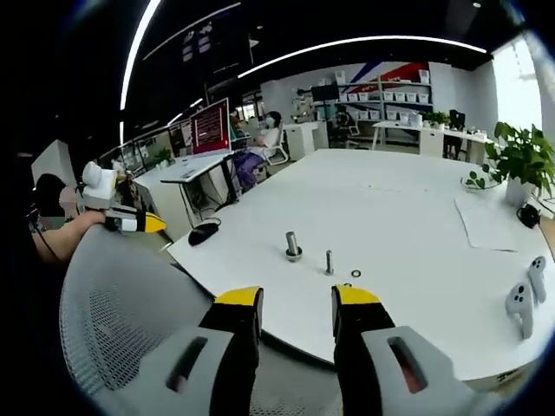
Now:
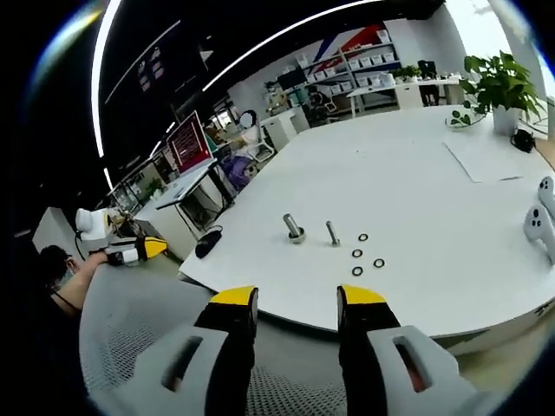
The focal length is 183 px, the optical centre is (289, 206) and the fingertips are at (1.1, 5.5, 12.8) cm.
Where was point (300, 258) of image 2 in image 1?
[293, 277]
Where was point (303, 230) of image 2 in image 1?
[300, 250]
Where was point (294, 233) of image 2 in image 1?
[292, 251]
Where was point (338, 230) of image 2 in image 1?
[335, 260]
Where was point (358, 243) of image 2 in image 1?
[350, 278]
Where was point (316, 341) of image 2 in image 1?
[302, 364]
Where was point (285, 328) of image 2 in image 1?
[271, 346]
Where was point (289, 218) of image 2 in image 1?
[291, 236]
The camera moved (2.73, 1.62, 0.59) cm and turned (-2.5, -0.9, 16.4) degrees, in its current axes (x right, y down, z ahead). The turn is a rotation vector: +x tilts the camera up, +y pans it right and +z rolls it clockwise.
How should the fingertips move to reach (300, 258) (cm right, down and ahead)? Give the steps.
Match in image 1: (293, 277)
Lens distortion: small
Without the rotation = (293, 277) rotated by (2.5, 0.9, -16.4) degrees = (314, 264)
Disparity in x = 314 − 300 = 14 px
Pixels from centre = 314 − 289 = 25 px
Depth = (focal length × move right − pixels from centre × move ahead) ÷ disparity = (183 × 2.73 − 25 × 0.59) ÷ 14 = (499.59 − 14.75) ÷ 14 = 484.84 ÷ 14 = 34.6 cm
Right of the camera ≈ 2.1 cm
Down from the camera ≈ 10.1 cm
Offset = (right, down, depth) − fingertips = (2.1, 10.1, 34.6) − (1.1, 5.5, 12.8) = (1.0, 4.6, 21.8) cm
Would the fingertips close on that exact spot? no
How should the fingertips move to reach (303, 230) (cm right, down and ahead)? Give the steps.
Match in image 1: (300, 250)
Lens distortion: too large to triangulate
Estimated depth ≈ 39.5 cm
Right of the camera = (x − centre x) × depth ÷ focal length = (303 − 289) × 39.5 ÷ 183 = 3.0 cm
Down from the camera = (y − centre y) × depth ÷ focal length = (230 − 206) × 39.5 ÷ 183 = 5.2 cm
Offset = (right, down, depth) − fingertips = (3.0, 5.2, 39.5) − (1.1, 5.5, 12.8) = (1.9, -0.3, 26.7) cm
Would the fingertips close on that exact spot? no
